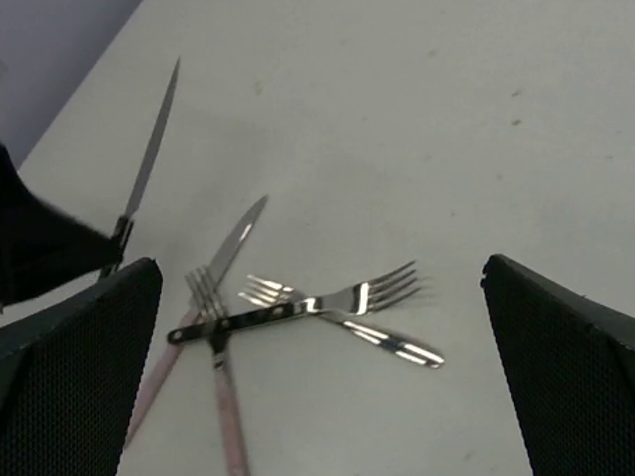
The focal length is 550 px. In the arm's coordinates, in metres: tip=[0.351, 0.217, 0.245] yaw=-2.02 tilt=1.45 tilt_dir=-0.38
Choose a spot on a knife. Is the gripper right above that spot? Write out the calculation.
Knife: pixel (238, 235)
Where the gripper would land: (504, 402)
Error right in the picture ≈ -0.202 m
Error up in the picture ≈ 0.155 m
Picture right, in the arm's axes = (cos(yaw), sin(yaw)) = (cos(-2.02), sin(-2.02)) = (-0.434, -0.901)
Picture up, in the arm's axes = (-sin(yaw), cos(yaw)) = (0.901, -0.434)
Move = error right × picture right + error up × picture up = -0.202 × (-0.434, -0.901) + 0.155 × (0.901, -0.434) = (0.227, 0.115) m
Goal = tip + move = (0.351, 0.217) + (0.227, 0.115) = (0.578, 0.332) m
Distance to move = √(0.227² + 0.115²) = 0.254 m
Lined up (within 0.02 m)? 0.254 ≥ 0.02, so no
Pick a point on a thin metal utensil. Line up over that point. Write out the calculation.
Thin metal utensil: pixel (201, 284)
Where the gripper would land: (504, 402)
Error right in the picture ≈ -0.238 m
Error up in the picture ≈ 0.115 m
Picture right, in the arm's axes = (cos(yaw), sin(yaw)) = (cos(-2.02), sin(-2.02)) = (-0.434, -0.901)
Picture up, in the arm's axes = (-sin(yaw), cos(yaw)) = (0.901, -0.434)
Move = error right × picture right + error up × picture up = -0.238 × (-0.434, -0.901) + 0.115 × (0.901, -0.434) = (0.207, 0.165) m
Goal = tip + move = (0.351, 0.217) + (0.207, 0.165) = (0.558, 0.382) m
Distance to move = √(0.207² + 0.165²) = 0.265 m
Already lined up (within 0.02 m)? 0.265 ≥ 0.02, so no
